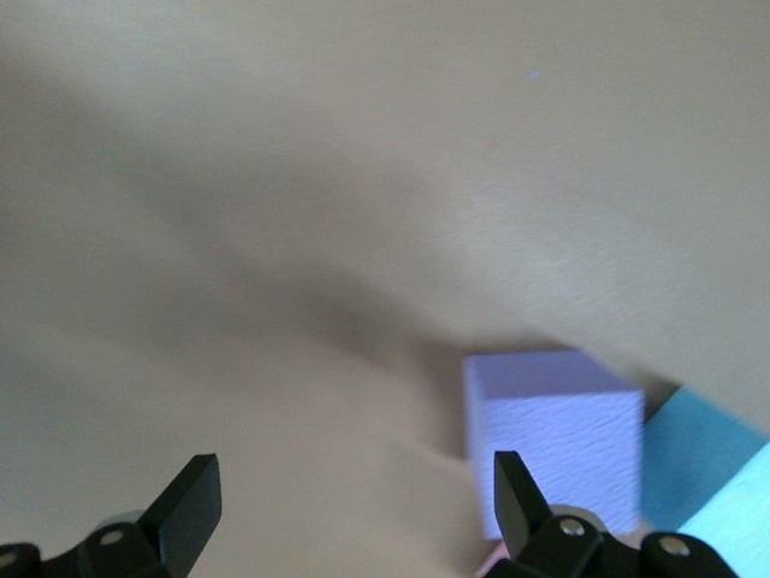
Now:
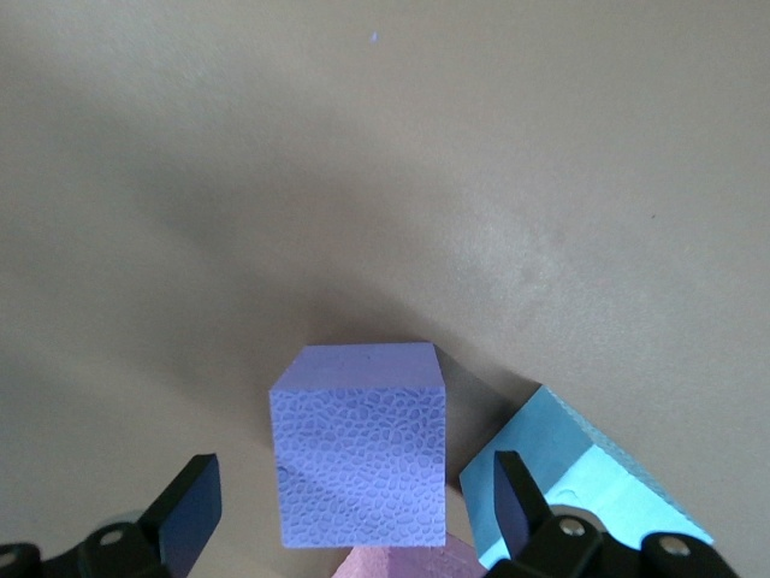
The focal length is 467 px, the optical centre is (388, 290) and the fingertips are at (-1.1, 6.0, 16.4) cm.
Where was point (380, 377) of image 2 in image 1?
[571, 385]
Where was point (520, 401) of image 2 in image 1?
[661, 400]
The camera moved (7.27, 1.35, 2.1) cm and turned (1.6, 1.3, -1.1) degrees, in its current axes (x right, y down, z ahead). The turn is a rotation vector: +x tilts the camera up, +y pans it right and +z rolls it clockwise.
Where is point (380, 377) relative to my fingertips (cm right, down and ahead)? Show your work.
Same point in image 1: (571, 385)
Lens distortion: small
Corrected for the turn = (571, 385) rotated by (-1.6, -1.3, 1.1) degrees = (558, 401)
Disparity in x = 558 - 380 = 178 px
Pixels from centre = 558 - 388 = 170 px
Depth = (focal length * move right - pixels from centre * move ahead) / disparity = (467 * 7.27 - 170 * 2.1) / 178 = (3395.09 - 357) / 178 = 3038.09 / 178 = 17.1 cm
Right of the camera = (x - centre x) * depth / focal length = (380 - 388) * 17.1 / 467 = -0.3 cm
Down from the camera = (y - centre y) * depth / focal length = (377 - 290) * 17.1 / 467 = 3.2 cm
Offset = (right, down, depth) - fingertips = (-0.3, 3.2, 17.1) - (-1.1, 6.0, 16.4) = (0.8, -2.8, 0.7) cm
If I closed now, would that point be between the fingertips? no
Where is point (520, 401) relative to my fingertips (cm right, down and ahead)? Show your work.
Same point in image 1: (661, 400)
Lens distortion: small
Corrected for the turn = (661, 400) rotated by (-1.6, -1.3, 1.1) degrees = (647, 417)
Disparity in x = 647 - 520 = 127 px
Pixels from centre = 647 - 388 = 259 px
Depth = (focal length * move right - pixels from centre * move ahead) / disparity = (467 * 7.27 - 259 * 2.1) / 127 = (3395.09 - 543.9) / 127 = 2851.19 / 127 = 22.5 cm
Right of the camera = (x - centre x) * depth / focal length = (520 - 388) * 22.5 / 467 = 6.4 cm
Down from the camera = (y - centre y) * depth / focal length = (401 - 290) * 22.5 / 467 = 5.3 cm
Offset = (right, down, depth) - fingertips = (6.4, 5.3, 22.5) - (-1.1, 6.0, 16.4) = (7.5, -0.7, 6.1) cm
If I closed now, would that point be between the fingertips? no
